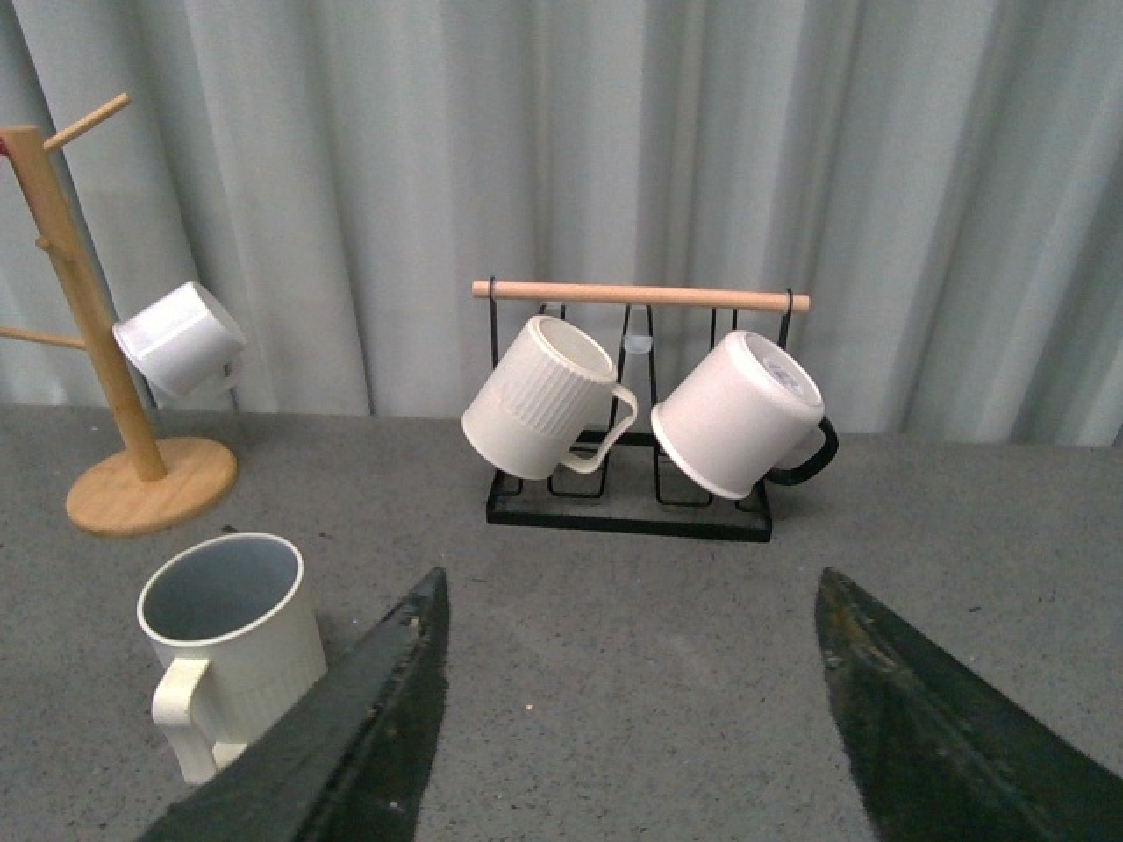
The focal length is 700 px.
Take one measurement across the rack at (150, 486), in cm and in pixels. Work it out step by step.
Physical size: about 28.7 cm
Edges: (41, 135), (156, 529)
Apparent size = sqrt((156 - 41)^2 + (529 - 135)^2) = 410 px
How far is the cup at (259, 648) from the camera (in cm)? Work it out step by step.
Physical size: about 7.7 cm
Edges: (165, 669), (318, 635)
Apparent size = sqrt((318 - 165)^2 + (669 - 635)^2) = 157 px
Distance from the camera = focal length * physical size / apparent size = 700 * 7.7 / 157 = 34.3 cm
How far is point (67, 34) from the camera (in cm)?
51.8
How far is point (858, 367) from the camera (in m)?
0.671
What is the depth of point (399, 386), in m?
0.697
